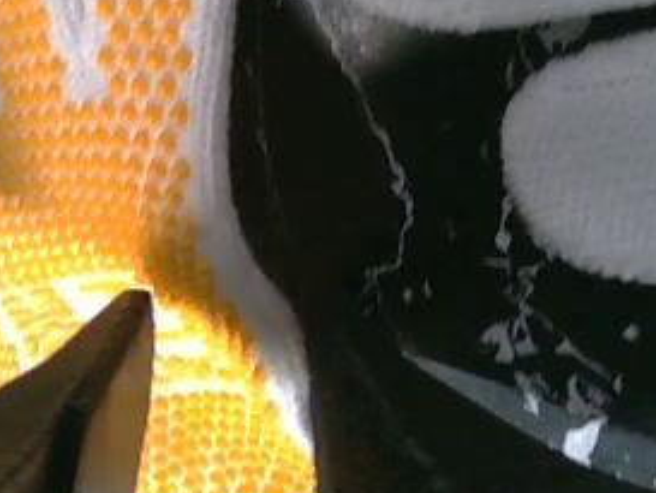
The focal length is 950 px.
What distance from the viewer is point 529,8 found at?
0.331 ft

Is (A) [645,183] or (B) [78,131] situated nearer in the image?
(A) [645,183]

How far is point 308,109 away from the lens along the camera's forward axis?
0.130m

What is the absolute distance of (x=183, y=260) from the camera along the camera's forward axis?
14.3 cm

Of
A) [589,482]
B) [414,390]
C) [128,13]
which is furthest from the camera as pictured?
[128,13]

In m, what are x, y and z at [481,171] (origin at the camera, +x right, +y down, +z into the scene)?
(0.020, -0.010, 0.123)

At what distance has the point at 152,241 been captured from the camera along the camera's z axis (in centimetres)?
14.3

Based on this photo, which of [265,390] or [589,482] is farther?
[265,390]

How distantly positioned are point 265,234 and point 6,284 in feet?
0.170

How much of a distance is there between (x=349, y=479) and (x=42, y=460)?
28mm

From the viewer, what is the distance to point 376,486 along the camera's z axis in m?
0.078

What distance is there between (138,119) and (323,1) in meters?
0.032

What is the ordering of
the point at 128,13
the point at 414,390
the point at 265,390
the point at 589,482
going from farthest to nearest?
the point at 265,390, the point at 128,13, the point at 414,390, the point at 589,482

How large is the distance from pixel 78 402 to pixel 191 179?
4.8 cm

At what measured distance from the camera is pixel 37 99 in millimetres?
139

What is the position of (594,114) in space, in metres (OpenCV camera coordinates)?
(0.029, -0.015, 0.105)

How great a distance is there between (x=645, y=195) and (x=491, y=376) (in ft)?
0.145

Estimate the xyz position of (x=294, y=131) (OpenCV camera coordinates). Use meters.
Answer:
(-0.005, -0.016, 0.133)

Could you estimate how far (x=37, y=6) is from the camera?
13.0 centimetres

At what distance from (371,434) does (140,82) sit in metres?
0.063

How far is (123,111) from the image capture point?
0.431ft

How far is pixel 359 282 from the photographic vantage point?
0.476 ft
